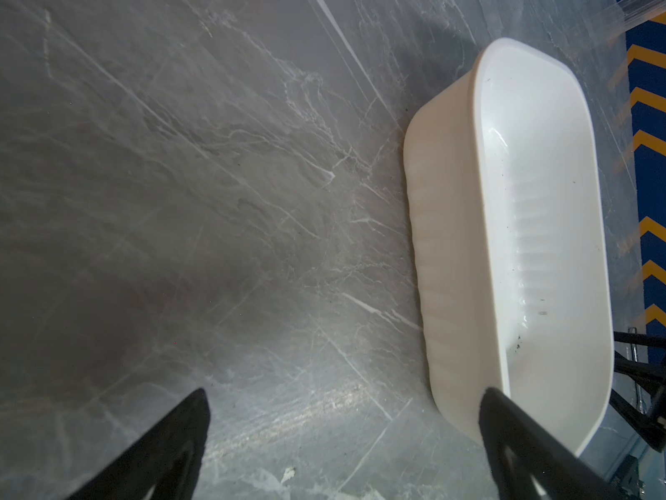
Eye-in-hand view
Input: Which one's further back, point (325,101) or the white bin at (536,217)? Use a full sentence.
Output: Comparing the white bin at (536,217) and point (325,101), the more distant object is the white bin at (536,217).
